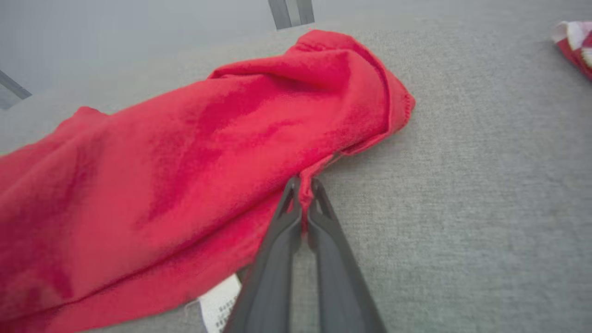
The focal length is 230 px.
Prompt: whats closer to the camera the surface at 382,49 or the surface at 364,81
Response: The surface at 364,81.

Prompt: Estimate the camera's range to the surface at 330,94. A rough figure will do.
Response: Around 14 cm.

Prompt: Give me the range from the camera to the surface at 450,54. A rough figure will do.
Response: Around 17 cm.

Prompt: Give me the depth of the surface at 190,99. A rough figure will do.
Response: Around 12 cm.

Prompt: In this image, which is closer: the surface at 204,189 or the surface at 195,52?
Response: The surface at 204,189.

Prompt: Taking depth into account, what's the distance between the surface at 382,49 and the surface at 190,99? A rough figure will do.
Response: Around 16 cm.

